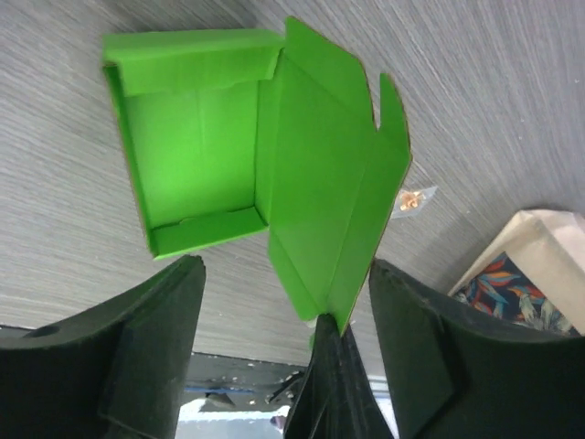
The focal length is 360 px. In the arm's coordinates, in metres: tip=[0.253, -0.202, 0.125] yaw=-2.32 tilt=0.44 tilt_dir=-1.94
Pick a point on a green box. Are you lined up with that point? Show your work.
Green box: pixel (250, 136)
Spot straight below the gripper: (217, 148)
Offset right in the picture ≈ 0.022 m
Offset up in the picture ≈ 0.003 m
Picture right, in the arm's axes = (cos(yaw), sin(yaw)) = (cos(-2.32), sin(-2.32)) = (-0.681, -0.732)
Picture up, in the arm's axes = (-sin(yaw), cos(yaw)) = (0.732, -0.681)
Move = offset right × picture right + offset up × picture up = 0.022 × (-0.681, -0.732) + 0.003 × (0.732, -0.681) = (-0.013, -0.018) m
Goal = tip + move = (0.253, -0.202) + (-0.013, -0.018) = (0.240, -0.220) m
Length of the move = √((-0.013)² + (-0.018)²) = 0.022 m
Lined up (within 0.02 m)? 0.022 ≥ 0.02, so no
